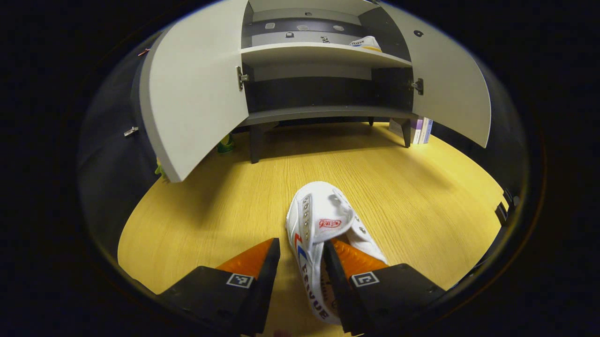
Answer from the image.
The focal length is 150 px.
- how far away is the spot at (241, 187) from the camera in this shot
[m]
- approx. 0.300 m
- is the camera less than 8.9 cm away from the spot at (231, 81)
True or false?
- false
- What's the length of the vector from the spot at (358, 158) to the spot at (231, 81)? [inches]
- approx. 13.7 in
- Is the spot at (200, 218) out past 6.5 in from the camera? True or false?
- true
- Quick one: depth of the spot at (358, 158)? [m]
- approx. 0.362 m
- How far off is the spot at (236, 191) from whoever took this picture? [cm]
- approx. 29.1 cm
